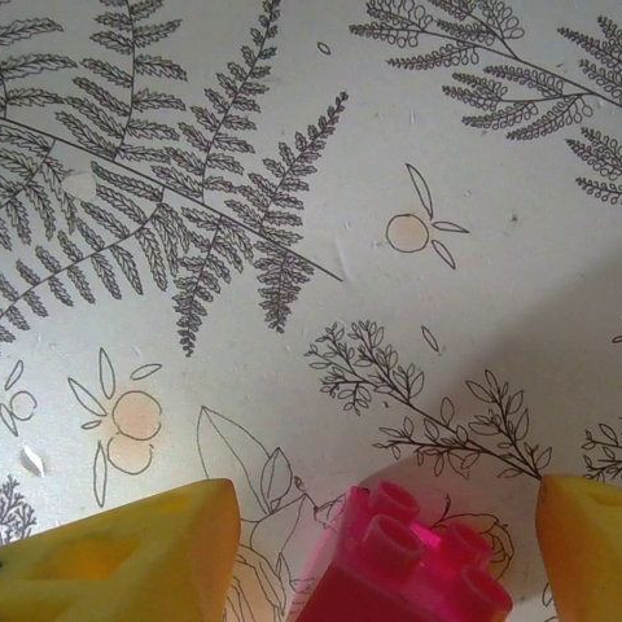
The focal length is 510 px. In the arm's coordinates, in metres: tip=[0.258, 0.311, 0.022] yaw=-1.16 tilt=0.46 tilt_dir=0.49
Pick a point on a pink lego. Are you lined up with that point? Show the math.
Pink lego: at (399, 570)
Spot straight below the gripper: (388, 503)
Error right in the picture: about 0.002 m
Error up in the picture: about -0.003 m
Picture right, in the arm's axes = (cos(yaw), sin(yaw)) = (cos(-1.16), sin(-1.16)) = (0.399, -0.917)
Picture up, in the arm's axes = (-sin(yaw), cos(yaw)) = (0.917, 0.399)
Move = error right * picture right + error up * picture up = 0.002 * (0.399, -0.917) + (-0.003) * (0.917, 0.399) = (-0.002, -0.003) m
Target = tip + move = (0.258, 0.311) + (-0.002, -0.003) = (0.256, 0.308) m
Length of the move = sqrt((-0.002)^2 + (-0.003)^2) = 0.004 m
Lined up (within 0.02 m)? 0.004 < 0.02, so yes
